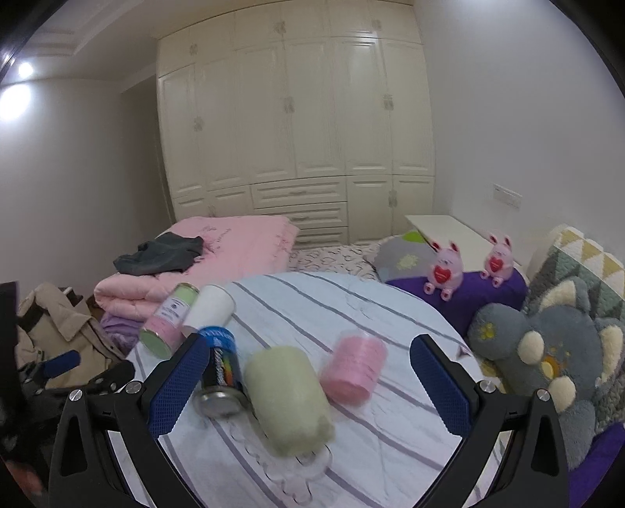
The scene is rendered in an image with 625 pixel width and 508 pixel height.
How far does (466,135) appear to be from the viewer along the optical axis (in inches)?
44.83

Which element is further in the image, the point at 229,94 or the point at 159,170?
the point at 159,170

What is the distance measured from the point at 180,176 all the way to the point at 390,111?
73.78 inches

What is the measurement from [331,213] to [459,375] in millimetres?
1971

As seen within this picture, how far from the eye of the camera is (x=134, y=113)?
6.802 ft

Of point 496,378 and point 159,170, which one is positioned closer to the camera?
point 496,378

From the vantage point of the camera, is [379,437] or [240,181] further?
[240,181]

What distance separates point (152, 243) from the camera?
106.6 cm

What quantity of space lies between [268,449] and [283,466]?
26 millimetres

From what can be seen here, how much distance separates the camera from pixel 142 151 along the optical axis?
244.4 cm

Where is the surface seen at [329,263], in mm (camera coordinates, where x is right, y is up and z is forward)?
(128, 23, 1443)

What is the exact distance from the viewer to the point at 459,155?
1285 mm

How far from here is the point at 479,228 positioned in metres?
1.225

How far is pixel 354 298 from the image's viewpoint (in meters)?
0.422

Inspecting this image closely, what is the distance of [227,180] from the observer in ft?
6.116

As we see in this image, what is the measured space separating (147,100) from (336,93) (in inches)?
112.07

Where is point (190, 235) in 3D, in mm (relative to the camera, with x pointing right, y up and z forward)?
(-680, 185, 1272)

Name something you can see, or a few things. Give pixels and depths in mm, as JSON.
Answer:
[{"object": "green cup", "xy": [287, 395], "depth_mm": 197}, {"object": "round desk", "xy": [351, 305], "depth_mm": 405}]
